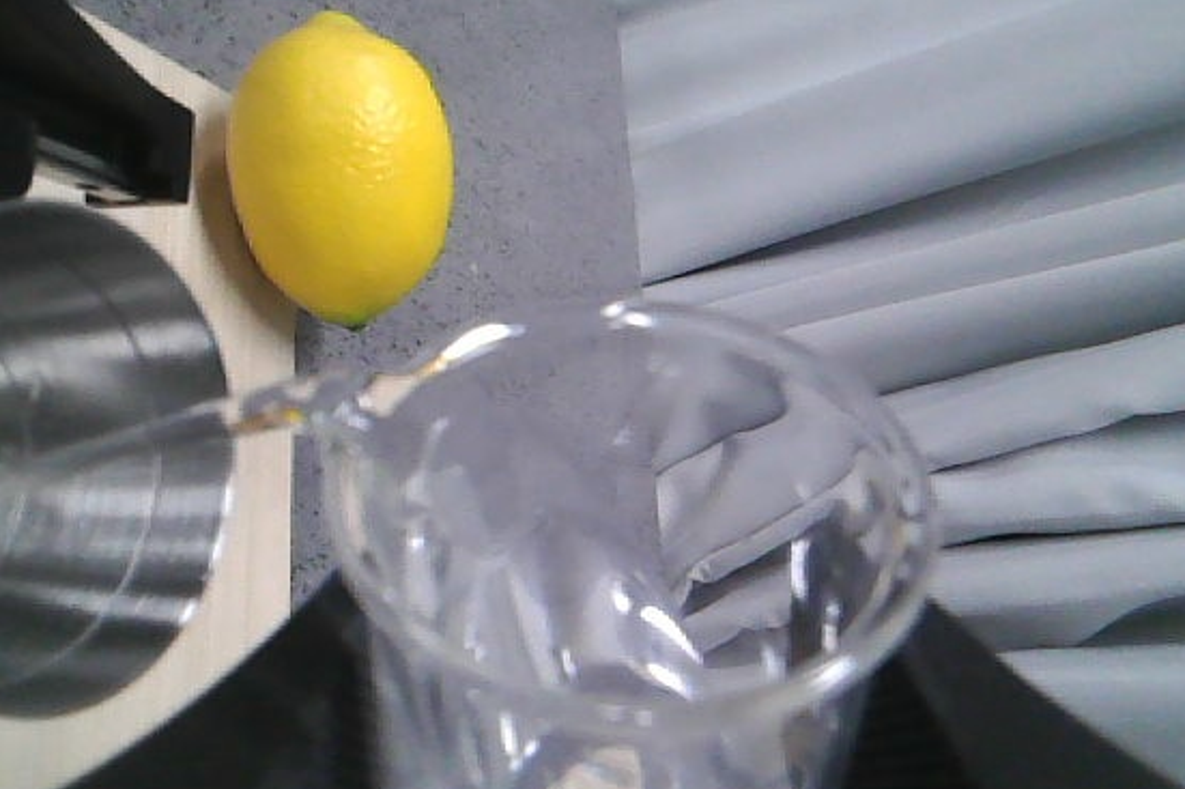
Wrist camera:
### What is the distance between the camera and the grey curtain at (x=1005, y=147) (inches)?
23.2 in

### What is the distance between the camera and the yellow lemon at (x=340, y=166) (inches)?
11.0 in

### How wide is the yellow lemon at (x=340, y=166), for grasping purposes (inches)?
2.6 in

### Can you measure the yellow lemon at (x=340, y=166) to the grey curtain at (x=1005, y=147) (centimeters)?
42.7 cm

